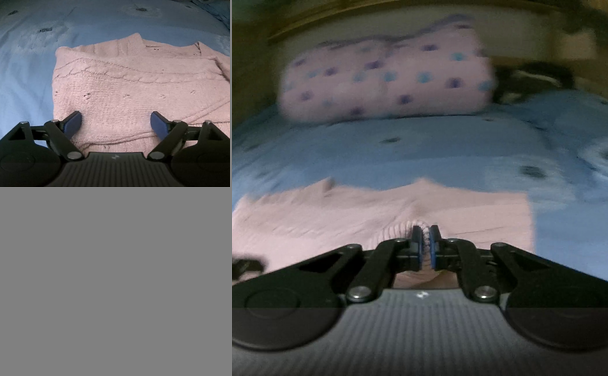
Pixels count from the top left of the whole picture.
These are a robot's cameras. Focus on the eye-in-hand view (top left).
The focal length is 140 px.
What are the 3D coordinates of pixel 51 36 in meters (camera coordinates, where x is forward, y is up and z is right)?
(0.308, 0.141, -0.163)

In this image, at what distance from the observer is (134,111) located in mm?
165

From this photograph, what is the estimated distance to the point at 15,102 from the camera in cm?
18.3

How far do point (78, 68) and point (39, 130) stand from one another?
112 millimetres

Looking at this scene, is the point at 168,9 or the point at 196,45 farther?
the point at 168,9

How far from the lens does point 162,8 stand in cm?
47.6

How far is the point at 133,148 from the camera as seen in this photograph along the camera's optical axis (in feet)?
0.480

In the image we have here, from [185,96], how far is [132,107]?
0.263ft

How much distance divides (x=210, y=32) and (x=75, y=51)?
47.2 cm

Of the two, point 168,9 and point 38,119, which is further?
point 168,9

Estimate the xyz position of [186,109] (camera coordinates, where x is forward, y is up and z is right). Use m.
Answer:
(0.168, -0.023, 0.093)

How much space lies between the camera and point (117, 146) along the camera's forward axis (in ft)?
0.480

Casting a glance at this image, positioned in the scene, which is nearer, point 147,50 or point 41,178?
point 41,178

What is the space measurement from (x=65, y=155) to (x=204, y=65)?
25.9 cm

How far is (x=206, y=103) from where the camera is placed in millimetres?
173

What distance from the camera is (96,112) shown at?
160 mm

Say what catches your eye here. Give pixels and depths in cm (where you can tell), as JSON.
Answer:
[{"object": "pink knit sweater", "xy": [135, 83]}, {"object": "blue bed sheet", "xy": [13, 53], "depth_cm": 25.9}]

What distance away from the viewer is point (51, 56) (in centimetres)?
25.8
